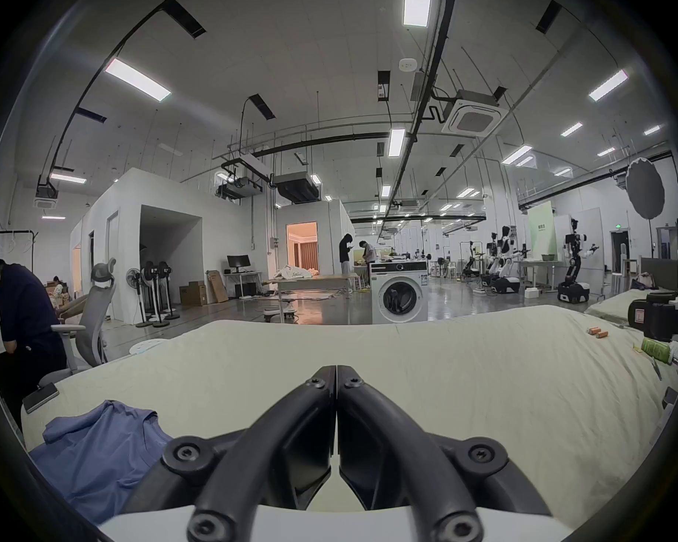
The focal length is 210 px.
> i need the depth for pixel 326,351
26.6 inches.
> Tell me how far into the scene pixel 344,352 sits, measured from the camera.
26.1 inches.
> For pixel 169,246 and pixel 192,425, how much farther from the camera is the first?
183.1 inches.
